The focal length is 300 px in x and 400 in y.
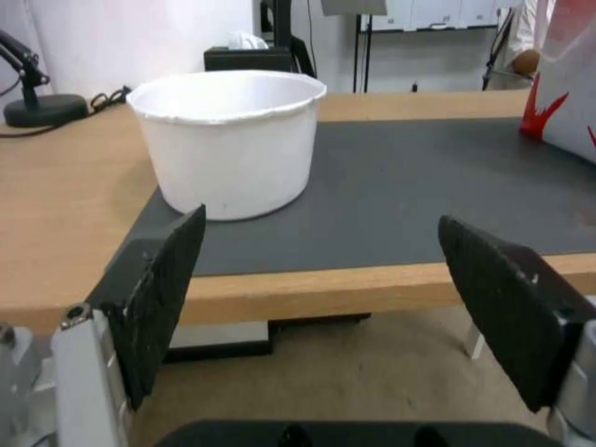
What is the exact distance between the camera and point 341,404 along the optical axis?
1091 millimetres

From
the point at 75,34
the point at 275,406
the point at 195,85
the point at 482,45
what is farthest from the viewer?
the point at 482,45

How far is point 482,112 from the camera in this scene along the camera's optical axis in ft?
2.178

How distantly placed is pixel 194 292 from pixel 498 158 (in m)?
0.461

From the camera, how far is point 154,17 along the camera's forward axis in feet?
2.495

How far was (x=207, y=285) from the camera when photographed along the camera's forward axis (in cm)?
27.7

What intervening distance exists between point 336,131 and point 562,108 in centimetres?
35.2

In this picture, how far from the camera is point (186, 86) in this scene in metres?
0.436

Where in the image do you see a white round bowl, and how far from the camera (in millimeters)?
[226,139], 290 millimeters

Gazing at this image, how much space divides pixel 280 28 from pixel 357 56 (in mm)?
2146

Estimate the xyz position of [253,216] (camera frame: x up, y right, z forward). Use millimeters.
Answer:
(8, -51, 346)

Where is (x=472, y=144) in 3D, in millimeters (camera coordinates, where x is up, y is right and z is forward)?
(102, 293, 504)

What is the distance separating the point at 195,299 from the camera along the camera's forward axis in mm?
271

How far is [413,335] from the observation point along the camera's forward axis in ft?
4.295

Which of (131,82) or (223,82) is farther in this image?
(131,82)

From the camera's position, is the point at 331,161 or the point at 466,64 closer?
the point at 331,161

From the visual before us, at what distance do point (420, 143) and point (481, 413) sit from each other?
934mm

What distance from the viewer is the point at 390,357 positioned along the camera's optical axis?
123.1 cm
